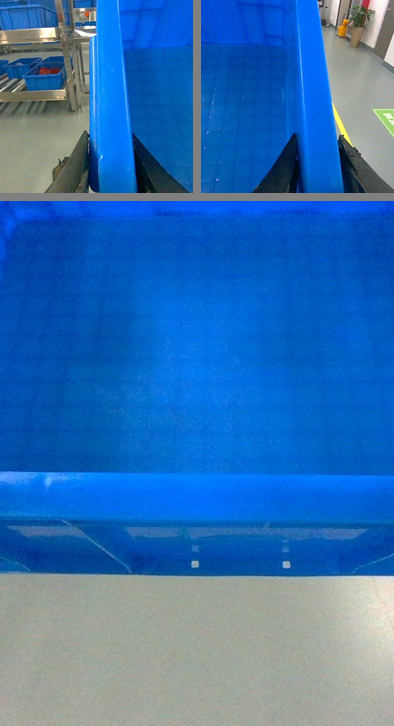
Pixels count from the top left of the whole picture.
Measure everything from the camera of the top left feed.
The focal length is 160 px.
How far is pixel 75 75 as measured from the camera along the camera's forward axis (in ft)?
5.565

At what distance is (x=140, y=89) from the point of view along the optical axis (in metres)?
0.261

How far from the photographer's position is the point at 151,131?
23.4cm

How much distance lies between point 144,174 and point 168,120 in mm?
186

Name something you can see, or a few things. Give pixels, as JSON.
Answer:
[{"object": "roller rack", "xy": [13, 94]}]

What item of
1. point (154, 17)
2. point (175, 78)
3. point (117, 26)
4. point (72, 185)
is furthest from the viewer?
point (175, 78)

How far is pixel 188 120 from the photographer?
9.33 inches

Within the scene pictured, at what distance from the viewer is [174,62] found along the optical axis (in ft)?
0.907

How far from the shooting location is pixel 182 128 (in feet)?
0.763

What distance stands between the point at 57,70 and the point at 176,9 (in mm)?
1774

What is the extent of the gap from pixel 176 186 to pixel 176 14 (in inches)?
8.75

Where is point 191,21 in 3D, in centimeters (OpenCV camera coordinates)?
(13.1, -10.3, 23.0)

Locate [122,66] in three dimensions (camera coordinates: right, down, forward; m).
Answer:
(0.014, -0.016, 0.089)

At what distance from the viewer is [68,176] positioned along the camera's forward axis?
6.6 centimetres

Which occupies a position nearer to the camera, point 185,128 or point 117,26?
point 117,26

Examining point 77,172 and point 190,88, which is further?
point 190,88

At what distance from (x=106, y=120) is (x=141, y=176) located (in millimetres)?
32

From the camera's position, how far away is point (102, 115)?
7.8 centimetres
